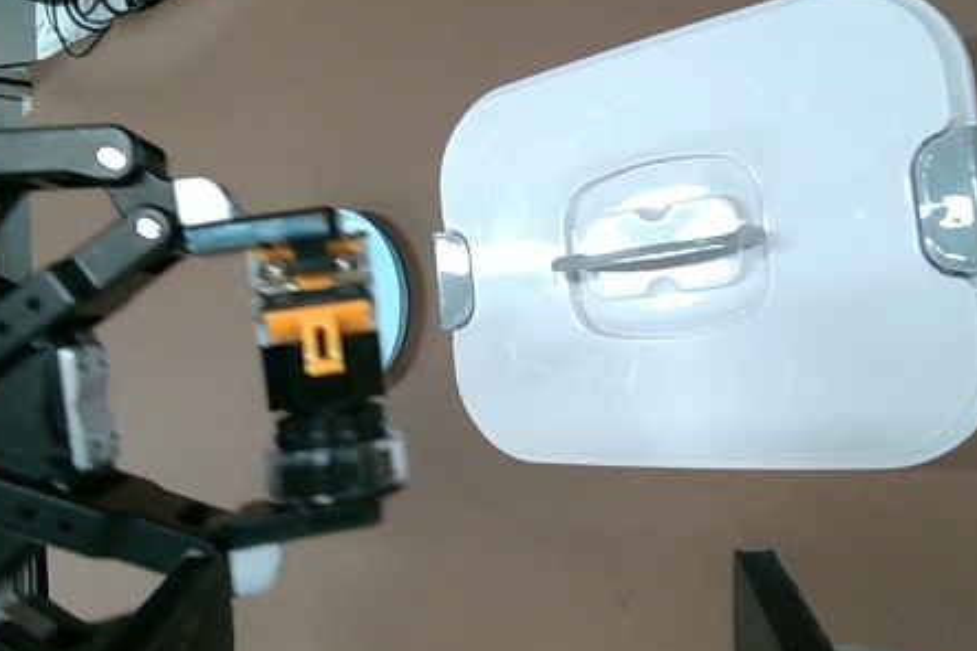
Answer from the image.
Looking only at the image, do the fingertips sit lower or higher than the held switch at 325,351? The fingertips are lower in the image.
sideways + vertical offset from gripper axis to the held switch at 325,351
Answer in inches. Shift 1.7 inches left and 1.2 inches up.
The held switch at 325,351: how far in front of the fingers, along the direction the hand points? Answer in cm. Close to 5.4 centimetres.
